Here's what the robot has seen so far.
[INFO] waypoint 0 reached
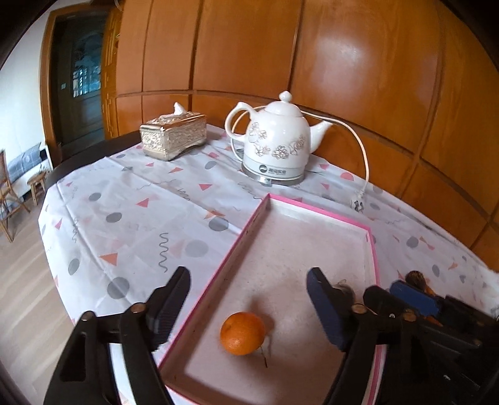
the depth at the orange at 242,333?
about 5.4 in
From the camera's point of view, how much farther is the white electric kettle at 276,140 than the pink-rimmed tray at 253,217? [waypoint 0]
about 3.2 in
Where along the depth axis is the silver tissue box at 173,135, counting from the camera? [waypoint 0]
about 16.8 in
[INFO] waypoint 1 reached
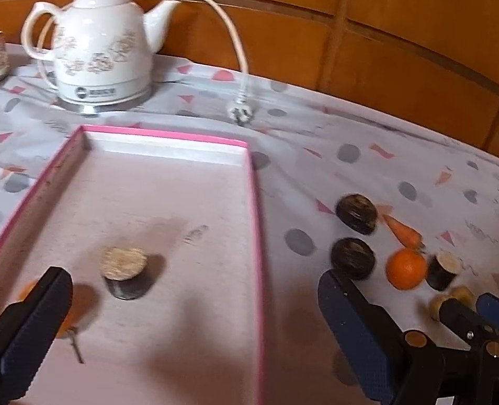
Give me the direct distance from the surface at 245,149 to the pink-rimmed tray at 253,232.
about 4.5 in
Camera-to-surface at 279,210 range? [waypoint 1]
about 12.4 in
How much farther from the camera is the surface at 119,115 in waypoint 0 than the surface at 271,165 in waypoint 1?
21.6 in
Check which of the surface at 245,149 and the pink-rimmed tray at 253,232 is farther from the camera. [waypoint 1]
the surface at 245,149
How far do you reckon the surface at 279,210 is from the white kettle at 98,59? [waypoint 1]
about 11.5 in
